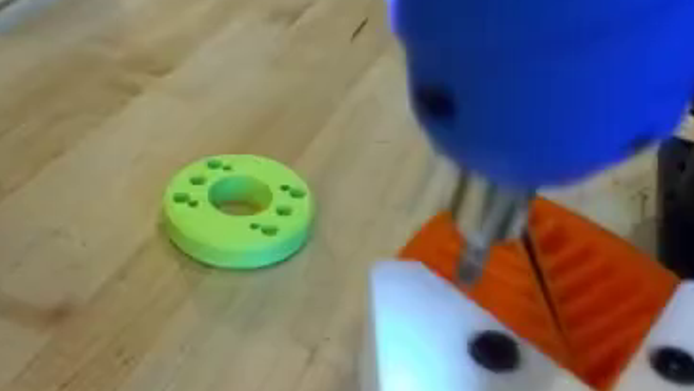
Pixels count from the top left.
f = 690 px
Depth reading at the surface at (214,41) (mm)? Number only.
602
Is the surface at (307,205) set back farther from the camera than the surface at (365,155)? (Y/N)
N
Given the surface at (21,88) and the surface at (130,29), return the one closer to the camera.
surface at (21,88)
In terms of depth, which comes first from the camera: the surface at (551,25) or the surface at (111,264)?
surface at (551,25)
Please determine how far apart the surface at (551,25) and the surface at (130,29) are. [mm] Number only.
582
